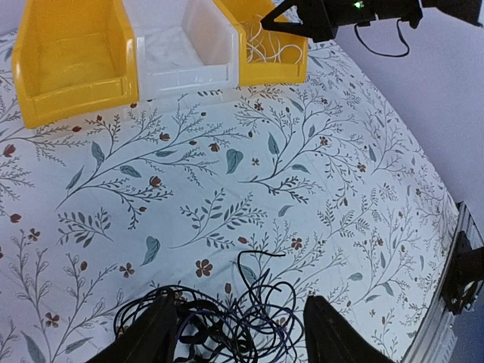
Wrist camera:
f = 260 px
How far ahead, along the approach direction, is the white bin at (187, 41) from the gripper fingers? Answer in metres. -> around 0.335m
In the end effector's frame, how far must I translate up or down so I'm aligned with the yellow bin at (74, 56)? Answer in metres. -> up by 0.117m
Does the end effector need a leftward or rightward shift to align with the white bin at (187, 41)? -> left
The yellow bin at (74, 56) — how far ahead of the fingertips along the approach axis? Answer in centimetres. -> around 23.9cm
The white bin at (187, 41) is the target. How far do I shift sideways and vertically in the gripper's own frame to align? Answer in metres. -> left by 0.080m / up by 0.124m
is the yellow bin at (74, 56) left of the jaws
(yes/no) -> yes
